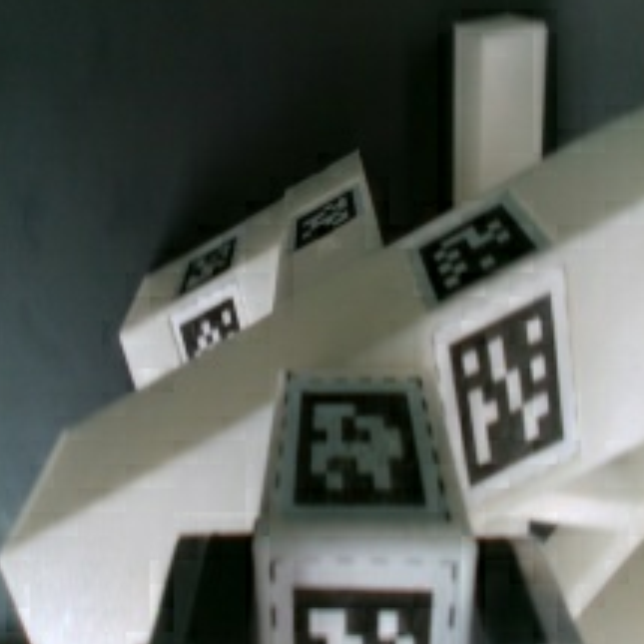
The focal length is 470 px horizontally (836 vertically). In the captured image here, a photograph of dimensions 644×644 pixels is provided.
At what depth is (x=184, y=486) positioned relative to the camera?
0.101m

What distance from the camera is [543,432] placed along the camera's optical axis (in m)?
0.102

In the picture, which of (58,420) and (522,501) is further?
(58,420)

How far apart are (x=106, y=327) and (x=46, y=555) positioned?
10.1 cm

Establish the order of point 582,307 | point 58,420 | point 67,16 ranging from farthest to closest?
point 58,420 → point 67,16 → point 582,307

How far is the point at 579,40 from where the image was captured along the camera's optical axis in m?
0.179

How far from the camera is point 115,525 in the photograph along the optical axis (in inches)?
4.02

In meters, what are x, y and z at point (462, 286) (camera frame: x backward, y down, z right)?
(-0.099, -0.004, 0.029)

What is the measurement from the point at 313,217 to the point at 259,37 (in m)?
0.051

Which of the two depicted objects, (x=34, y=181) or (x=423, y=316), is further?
(x=34, y=181)

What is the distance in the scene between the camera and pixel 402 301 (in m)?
0.103

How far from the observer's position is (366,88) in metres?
0.179

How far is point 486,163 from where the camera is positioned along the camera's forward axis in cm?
15.8

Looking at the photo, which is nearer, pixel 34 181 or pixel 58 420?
pixel 34 181

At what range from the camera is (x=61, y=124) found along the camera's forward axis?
0.177 meters

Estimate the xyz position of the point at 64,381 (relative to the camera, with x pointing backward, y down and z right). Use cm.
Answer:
(-20.0, 1.4, -10.8)

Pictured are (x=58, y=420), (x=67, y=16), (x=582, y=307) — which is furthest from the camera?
(x=58, y=420)

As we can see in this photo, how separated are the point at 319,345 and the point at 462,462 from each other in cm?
3.4

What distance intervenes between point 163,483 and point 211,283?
68mm

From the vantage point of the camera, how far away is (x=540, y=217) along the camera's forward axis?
0.103 metres

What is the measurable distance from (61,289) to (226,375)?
0.117m

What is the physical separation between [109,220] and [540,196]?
0.154 metres

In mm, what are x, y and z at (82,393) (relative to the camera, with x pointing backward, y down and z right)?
(-202, 17, -102)
